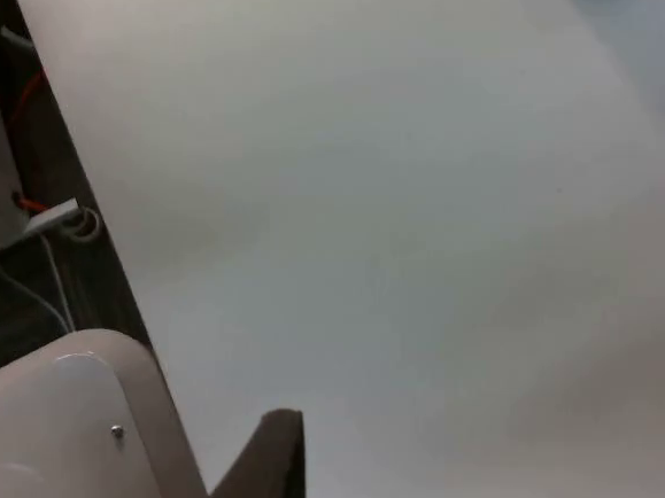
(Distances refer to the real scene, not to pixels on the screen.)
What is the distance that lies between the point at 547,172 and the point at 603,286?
0.175 feet

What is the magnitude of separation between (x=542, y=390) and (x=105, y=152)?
0.218 meters

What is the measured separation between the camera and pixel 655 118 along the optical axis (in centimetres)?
30.1

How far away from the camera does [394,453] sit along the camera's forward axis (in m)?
0.267

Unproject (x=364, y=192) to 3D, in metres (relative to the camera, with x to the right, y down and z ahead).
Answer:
(0.014, -0.025, 0.305)

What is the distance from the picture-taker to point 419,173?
304 mm

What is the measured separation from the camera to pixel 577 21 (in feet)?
1.050

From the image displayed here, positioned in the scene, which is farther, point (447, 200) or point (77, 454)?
point (77, 454)

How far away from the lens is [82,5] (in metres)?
0.355

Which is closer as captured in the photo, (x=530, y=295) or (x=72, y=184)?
(x=530, y=295)

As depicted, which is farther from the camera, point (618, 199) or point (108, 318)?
point (108, 318)

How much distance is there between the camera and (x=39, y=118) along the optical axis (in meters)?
1.323

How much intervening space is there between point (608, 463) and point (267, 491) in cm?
20.8

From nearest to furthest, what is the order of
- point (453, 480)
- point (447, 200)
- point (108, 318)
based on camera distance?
1. point (453, 480)
2. point (447, 200)
3. point (108, 318)

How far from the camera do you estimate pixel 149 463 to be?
23.75 inches

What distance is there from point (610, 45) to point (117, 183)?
228mm

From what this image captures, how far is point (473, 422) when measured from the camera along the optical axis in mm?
267

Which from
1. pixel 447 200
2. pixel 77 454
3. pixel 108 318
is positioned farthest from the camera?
pixel 108 318

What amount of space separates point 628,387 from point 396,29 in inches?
7.33

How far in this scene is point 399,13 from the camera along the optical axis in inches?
13.07

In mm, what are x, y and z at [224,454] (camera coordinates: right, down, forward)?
(-42, 81, 274)

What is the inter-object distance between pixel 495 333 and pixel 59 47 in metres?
0.249

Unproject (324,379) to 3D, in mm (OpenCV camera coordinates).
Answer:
(-3, 52, 279)
